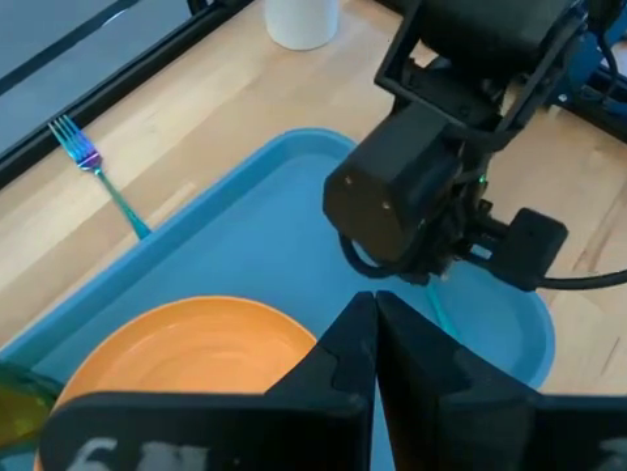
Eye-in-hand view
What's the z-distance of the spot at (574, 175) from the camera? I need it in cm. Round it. around 48 cm
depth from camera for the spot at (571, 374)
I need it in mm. around 384 mm
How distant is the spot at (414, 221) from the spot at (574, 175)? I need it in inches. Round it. around 14 in
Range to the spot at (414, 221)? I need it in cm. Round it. around 23 cm
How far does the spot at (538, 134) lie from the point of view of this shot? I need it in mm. around 503 mm
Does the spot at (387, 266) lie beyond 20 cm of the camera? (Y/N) Y
